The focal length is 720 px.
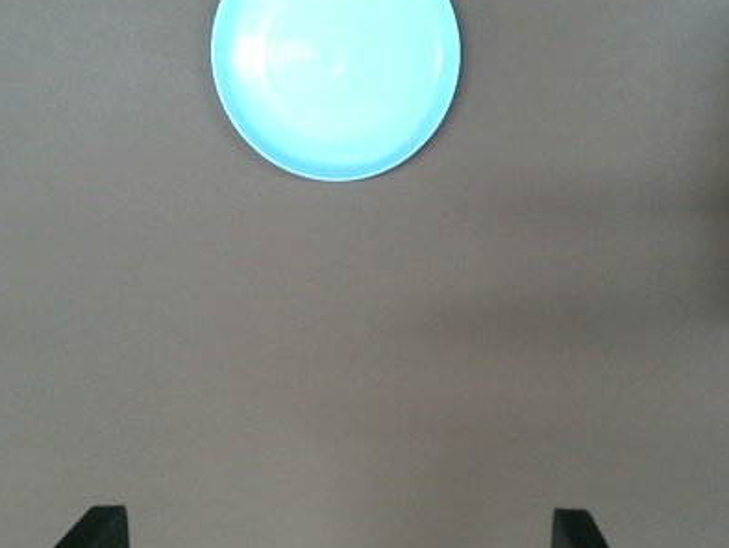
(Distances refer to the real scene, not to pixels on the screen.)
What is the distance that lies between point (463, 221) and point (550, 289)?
0.093m

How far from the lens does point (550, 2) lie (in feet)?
1.775

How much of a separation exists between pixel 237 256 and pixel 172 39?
0.572 feet

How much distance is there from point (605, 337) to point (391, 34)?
11.93 inches

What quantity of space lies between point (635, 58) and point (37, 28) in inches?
18.12

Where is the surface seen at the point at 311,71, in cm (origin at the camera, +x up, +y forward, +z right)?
(15.5, 55.0, -4.0)

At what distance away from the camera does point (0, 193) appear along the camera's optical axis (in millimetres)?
583

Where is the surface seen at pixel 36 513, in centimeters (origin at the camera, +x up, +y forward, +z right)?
(-21.5, 64.5, -29.4)

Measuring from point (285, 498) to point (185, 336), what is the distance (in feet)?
0.560

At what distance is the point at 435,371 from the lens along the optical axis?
60.7 cm

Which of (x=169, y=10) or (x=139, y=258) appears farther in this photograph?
(x=139, y=258)

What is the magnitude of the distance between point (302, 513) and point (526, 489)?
20.0cm

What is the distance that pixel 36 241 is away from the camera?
59.1 centimetres

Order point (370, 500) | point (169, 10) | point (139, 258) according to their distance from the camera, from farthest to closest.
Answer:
point (370, 500) → point (139, 258) → point (169, 10)

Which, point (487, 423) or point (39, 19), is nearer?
point (39, 19)

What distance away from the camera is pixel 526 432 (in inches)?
24.33

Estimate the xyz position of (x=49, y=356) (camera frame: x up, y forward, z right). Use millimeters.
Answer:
(-70, 612, -267)

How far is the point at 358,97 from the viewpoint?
1.819 feet

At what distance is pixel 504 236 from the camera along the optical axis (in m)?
0.581

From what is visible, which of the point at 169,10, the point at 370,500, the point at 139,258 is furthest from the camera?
the point at 370,500

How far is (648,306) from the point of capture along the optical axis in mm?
591

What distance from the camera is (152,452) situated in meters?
0.630

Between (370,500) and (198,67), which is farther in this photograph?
(370,500)
